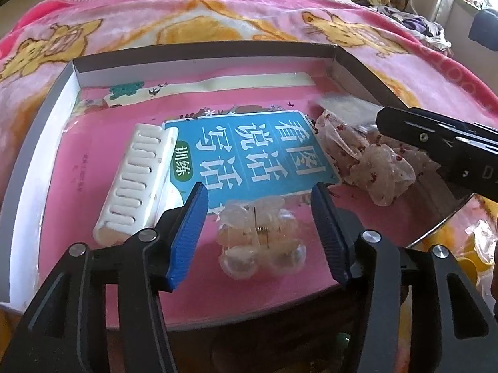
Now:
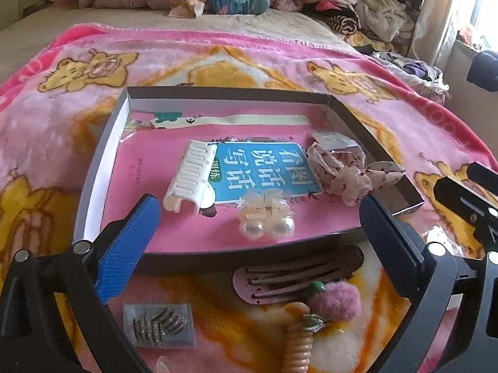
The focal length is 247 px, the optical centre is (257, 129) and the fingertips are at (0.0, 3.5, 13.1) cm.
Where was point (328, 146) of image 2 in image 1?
[348, 118]
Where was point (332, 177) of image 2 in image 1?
[353, 161]
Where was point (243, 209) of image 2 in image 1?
[223, 231]
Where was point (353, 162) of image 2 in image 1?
[380, 138]
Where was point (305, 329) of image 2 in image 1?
out of view
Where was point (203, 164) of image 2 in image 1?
[153, 164]
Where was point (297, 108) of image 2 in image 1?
[294, 63]
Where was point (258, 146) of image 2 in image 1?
[245, 119]
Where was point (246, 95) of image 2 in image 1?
[227, 51]
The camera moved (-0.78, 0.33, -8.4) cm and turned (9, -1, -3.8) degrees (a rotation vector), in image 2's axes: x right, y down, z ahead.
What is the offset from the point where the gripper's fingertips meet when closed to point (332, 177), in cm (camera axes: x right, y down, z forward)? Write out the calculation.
Match in image 1: (353, 161)
Lens distortion: small
Without the rotation = (353, 161) rotated by (-9, 1, 3.8) degrees = (358, 209)
Shift in y = 209 - 177 = 32 px
Pixels from centre = 209 - 129 = 80 px
Depth = (focal length × move down - pixels from centre × move ahead) / shift = (247 × 0.33 - 80 × (-8.4)) / 32 = (81.51 - (-672)) / 32 = 753.51 / 32 = 23.5 cm
Right of the camera ≈ 7.4 cm
Down from the camera ≈ 4.8 cm
From the fingertips = (right, down, depth) - fingertips = (7.4, 4.8, 23.5) - (0.0, 3.5, 13.1) = (7.4, 1.3, 10.4) cm
If I closed now, would that point be between the fingertips? no
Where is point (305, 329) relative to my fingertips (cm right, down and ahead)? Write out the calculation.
Match in image 1: out of view, so can't triangulate
Depth by eye ≈ 11.6 cm
Right of the camera ≈ 3.0 cm
Down from the camera ≈ 12.7 cm
From the fingertips = (right, down, depth) - fingertips = (3.0, 12.7, 11.6) - (0.0, 3.5, 13.1) = (3.0, 9.2, -1.5) cm
If I closed now, would that point be between the fingertips? no
